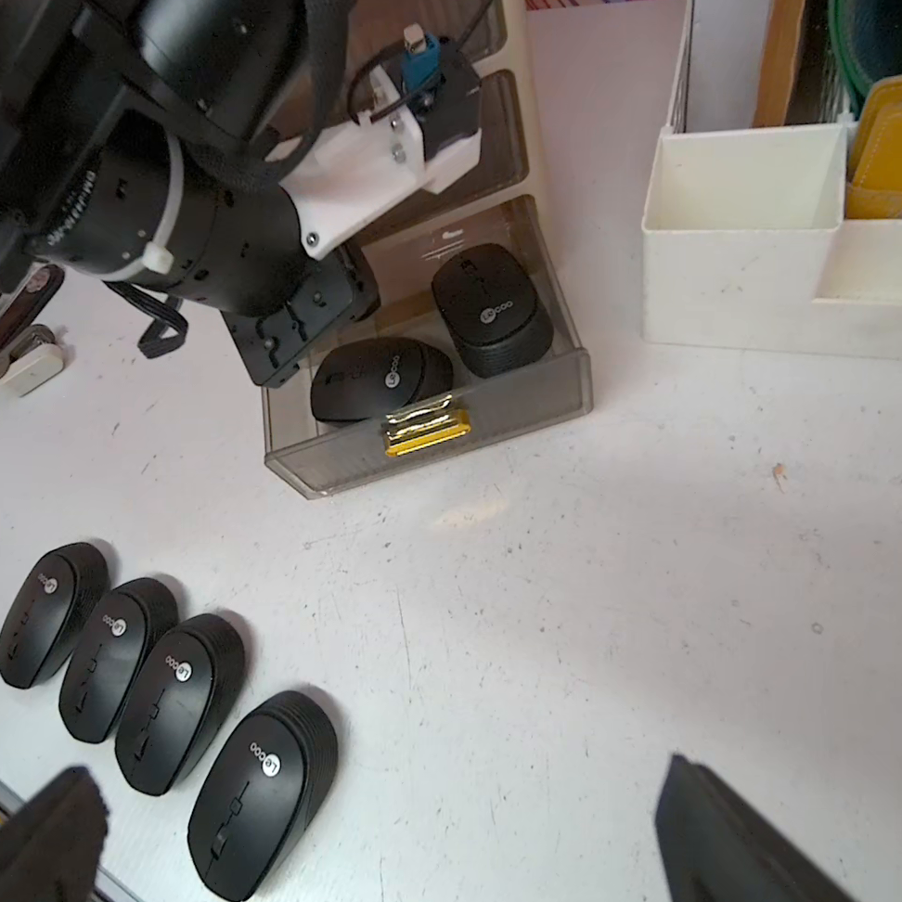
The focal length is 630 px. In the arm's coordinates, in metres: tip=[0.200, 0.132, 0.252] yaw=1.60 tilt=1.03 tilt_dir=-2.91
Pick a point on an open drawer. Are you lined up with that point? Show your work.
Open drawer: at (533, 412)
Where the gripper would land if lowered vertically: (554, 832)
Error right in the image ≈ 0.014 m (as if seen from straight overhead; perspective puts the point's pixel left of the landing spot)
Error up in the image ≈ 0.204 m
Image right, in the arm's axes = (cos(yaw), sin(yaw)) = (cos(1.60), sin(1.60)) = (-0.029, 1.000)
Image up, in the arm's axes = (-sin(yaw), cos(yaw)) = (-1.000, -0.029)
Move = error right × image right + error up × image up = 0.014 × (-0.029, 1.000) + 0.204 × (-1.000, -0.029) = (-0.204, 0.008) m
New position = tip + move = (0.200, 0.132) + (-0.204, 0.008) = (-0.004, 0.140) m
Distance to move = √((-0.204)² + 0.008²) = 0.204 m
Lined up (within 0.02 m)? 0.204 ≥ 0.02, so no
